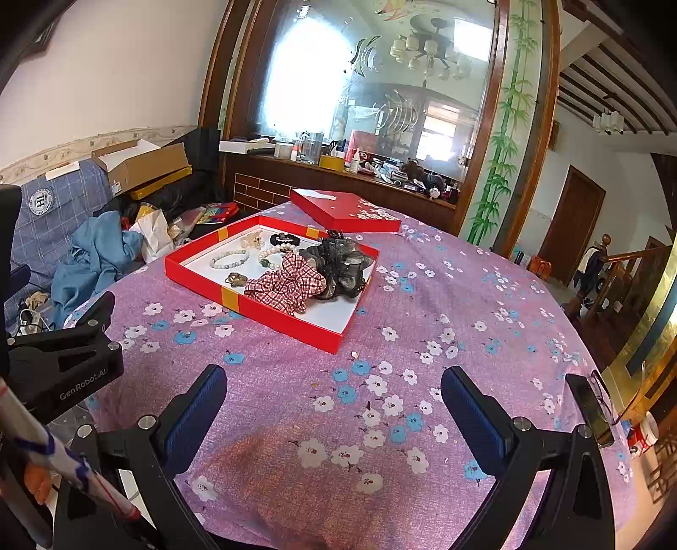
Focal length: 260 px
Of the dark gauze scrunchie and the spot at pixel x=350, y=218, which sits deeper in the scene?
The spot at pixel x=350, y=218

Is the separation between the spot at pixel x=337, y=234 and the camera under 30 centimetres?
Nope

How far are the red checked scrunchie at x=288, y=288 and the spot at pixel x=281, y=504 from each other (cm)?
~23.0 centimetres

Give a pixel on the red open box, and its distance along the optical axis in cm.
x=271, y=313, 27.8 centimetres

